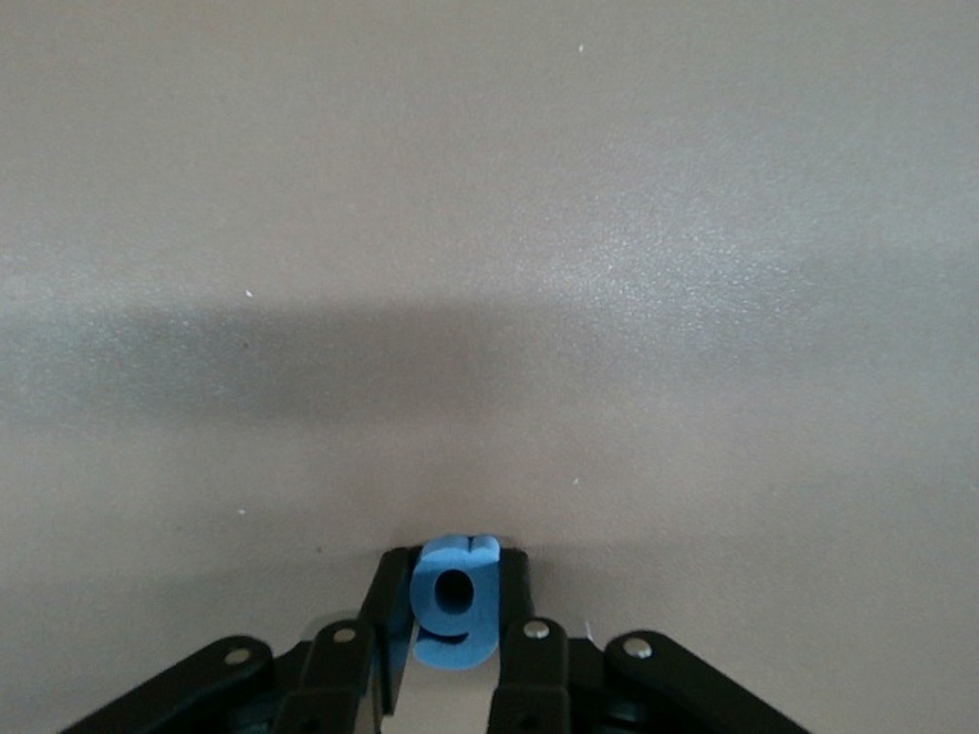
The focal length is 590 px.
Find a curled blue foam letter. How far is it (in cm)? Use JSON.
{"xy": [456, 569], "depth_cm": 14.7}
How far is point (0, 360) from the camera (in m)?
0.15
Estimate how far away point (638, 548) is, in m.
0.16
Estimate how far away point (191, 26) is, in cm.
14.5
